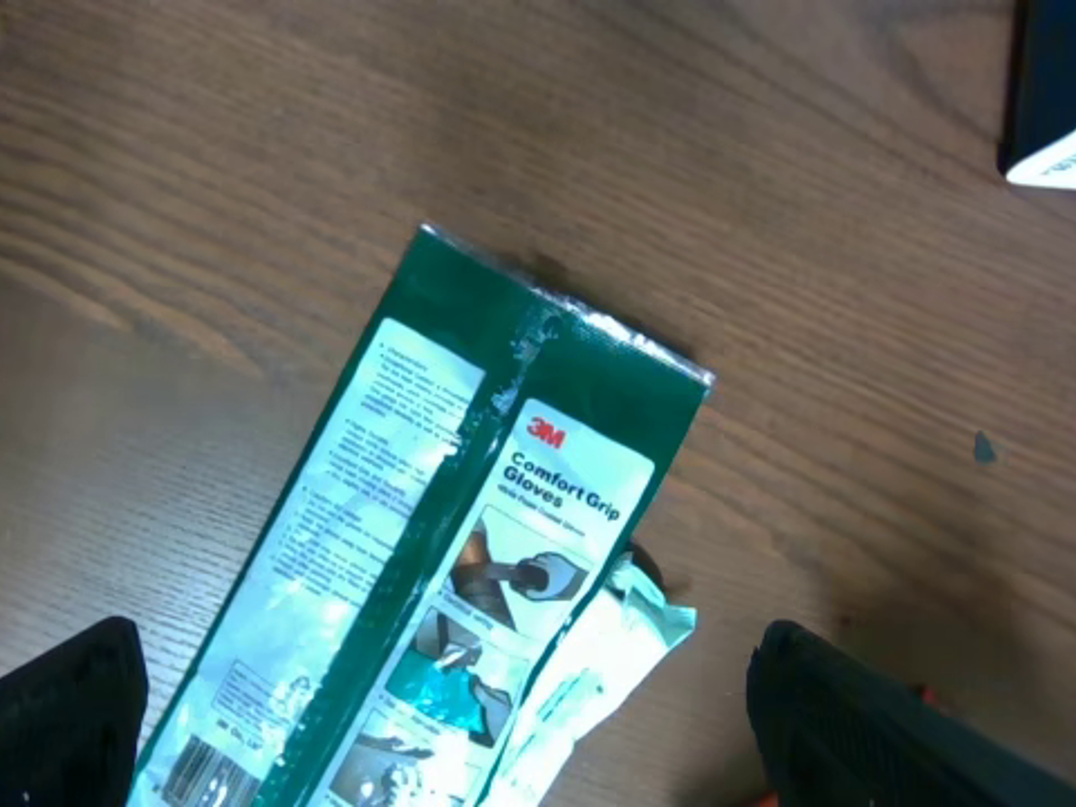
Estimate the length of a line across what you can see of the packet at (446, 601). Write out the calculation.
Actual size ≈ 12.9 cm
Endpoints: (274, 511), (547, 655)
Apparent size = √((547 - 274)² + (655 - 511)²) = 309 px
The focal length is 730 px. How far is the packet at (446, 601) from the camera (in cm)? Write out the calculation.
Distance from the camera = focal length × actual size / apparent size = 730 × 12.9 / 309 = 30.5 cm
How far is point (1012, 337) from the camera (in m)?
0.339
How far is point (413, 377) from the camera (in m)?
0.306
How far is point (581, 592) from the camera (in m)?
0.294
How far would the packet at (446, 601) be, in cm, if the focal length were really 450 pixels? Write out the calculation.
Distance from the camera = focal length × actual size / apparent size = 450 × 12.9 / 309 = 18.8 cm
